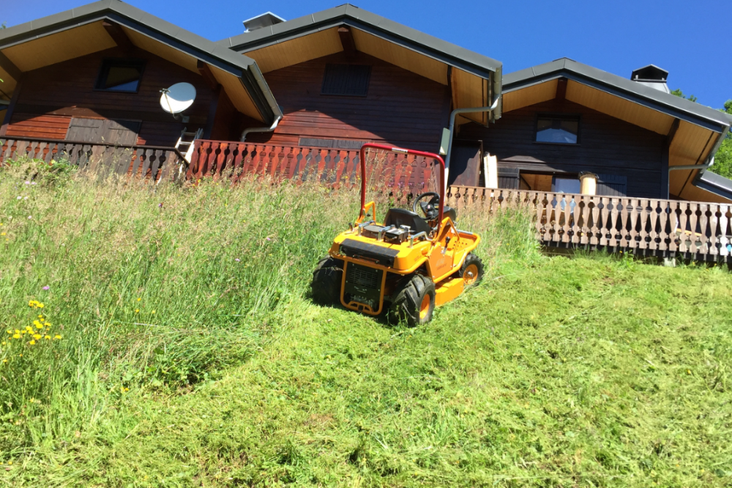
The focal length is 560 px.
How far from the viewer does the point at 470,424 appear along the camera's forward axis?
3.96 metres

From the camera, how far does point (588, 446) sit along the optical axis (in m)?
3.76

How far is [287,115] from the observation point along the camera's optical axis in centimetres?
1414

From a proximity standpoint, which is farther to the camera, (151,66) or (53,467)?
(151,66)

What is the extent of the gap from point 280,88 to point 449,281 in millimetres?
9570

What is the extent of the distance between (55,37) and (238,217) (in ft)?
33.4

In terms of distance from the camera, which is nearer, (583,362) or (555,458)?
(555,458)

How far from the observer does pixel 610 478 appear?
348 centimetres

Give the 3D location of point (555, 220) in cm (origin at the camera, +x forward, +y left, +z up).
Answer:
(1092, -369, 45)

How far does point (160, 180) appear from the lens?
31.4 feet

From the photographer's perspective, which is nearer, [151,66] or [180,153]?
[180,153]

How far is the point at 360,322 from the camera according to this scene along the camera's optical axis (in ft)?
18.4

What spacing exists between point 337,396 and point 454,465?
1.05m

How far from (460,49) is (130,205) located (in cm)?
840

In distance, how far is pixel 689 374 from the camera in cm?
484

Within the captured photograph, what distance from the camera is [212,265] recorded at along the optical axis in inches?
209

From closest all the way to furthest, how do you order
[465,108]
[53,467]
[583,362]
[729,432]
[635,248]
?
[53,467] → [729,432] → [583,362] → [635,248] → [465,108]

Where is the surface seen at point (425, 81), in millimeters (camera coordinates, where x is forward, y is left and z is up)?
(13719, -1457, 3960)

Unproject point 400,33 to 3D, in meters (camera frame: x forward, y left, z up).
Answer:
(12.48, -0.77, 4.68)

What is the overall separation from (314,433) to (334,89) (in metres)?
11.7

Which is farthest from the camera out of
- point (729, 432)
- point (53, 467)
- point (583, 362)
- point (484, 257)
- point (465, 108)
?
point (465, 108)

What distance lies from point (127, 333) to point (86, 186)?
3.96m

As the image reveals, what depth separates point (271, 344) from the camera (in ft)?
16.2
